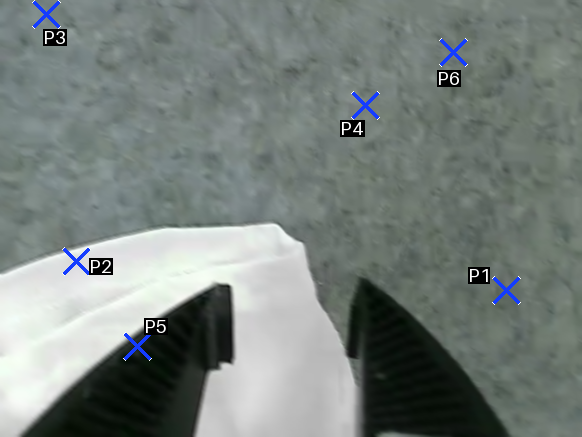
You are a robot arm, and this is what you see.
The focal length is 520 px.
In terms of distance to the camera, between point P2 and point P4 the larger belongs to point P4.
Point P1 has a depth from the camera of 20 centimeters.
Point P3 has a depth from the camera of 15 centimeters.
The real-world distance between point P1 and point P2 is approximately 15 centimeters.
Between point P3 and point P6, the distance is 13 centimeters.
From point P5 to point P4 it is 11 centimeters.
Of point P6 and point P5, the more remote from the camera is point P6.
